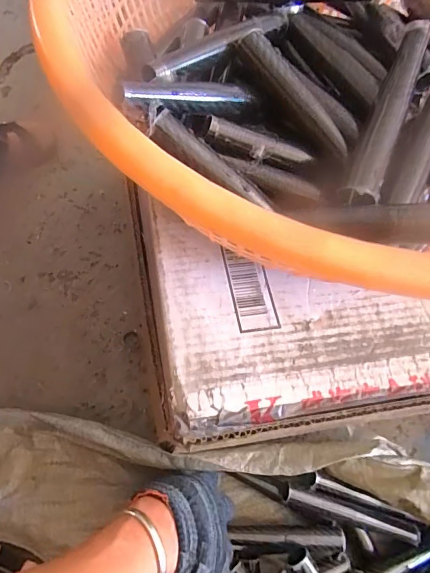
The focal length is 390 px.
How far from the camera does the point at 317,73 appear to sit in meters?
0.323

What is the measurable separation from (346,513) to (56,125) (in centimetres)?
74.1

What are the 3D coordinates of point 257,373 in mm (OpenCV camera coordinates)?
(24, 54, 266)

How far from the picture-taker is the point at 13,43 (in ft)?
2.697

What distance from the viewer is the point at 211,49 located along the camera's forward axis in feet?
0.926

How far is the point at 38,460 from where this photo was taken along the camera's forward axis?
18.94 inches

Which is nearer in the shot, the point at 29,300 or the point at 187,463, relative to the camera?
the point at 187,463

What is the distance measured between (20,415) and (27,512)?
105 mm

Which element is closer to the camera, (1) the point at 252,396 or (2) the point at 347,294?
(1) the point at 252,396

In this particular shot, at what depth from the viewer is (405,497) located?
462mm

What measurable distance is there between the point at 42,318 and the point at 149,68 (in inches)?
16.21

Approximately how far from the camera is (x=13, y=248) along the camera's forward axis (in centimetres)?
58.8

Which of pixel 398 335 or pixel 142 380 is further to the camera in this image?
pixel 142 380

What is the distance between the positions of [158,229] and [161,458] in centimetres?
28.0

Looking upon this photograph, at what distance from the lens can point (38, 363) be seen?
0.529 meters

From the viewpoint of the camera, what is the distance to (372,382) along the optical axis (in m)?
0.275

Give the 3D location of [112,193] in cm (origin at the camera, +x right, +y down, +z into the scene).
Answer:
(-18.1, -16.4, 65.0)

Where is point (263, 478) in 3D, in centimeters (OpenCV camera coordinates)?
(5.1, 22.3, 49.9)

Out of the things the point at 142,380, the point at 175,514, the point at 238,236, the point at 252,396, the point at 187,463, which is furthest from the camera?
the point at 142,380

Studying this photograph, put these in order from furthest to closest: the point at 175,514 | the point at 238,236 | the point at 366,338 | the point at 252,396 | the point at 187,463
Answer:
the point at 187,463
the point at 175,514
the point at 366,338
the point at 252,396
the point at 238,236

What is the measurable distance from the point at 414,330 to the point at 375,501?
0.966ft

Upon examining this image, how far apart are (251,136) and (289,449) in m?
0.347

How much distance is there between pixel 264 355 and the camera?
0.271m
